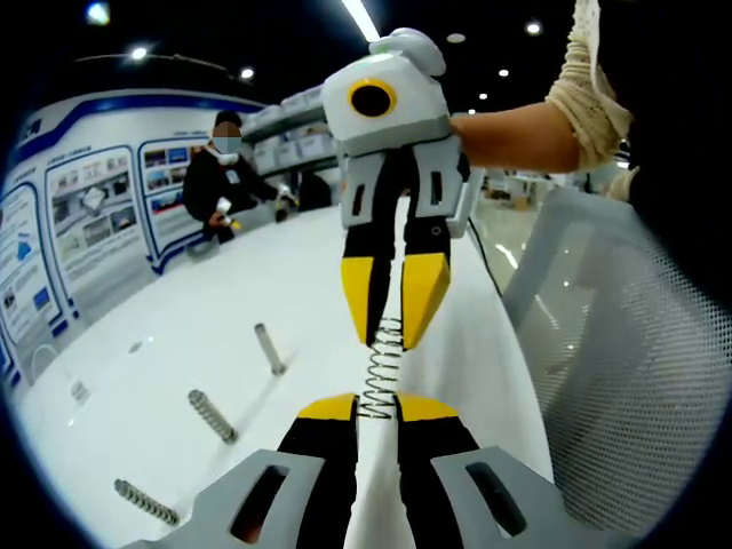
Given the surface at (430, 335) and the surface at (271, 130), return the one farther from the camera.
surface at (271, 130)
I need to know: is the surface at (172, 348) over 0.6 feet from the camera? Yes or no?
yes
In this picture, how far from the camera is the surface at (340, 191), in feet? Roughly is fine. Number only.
7
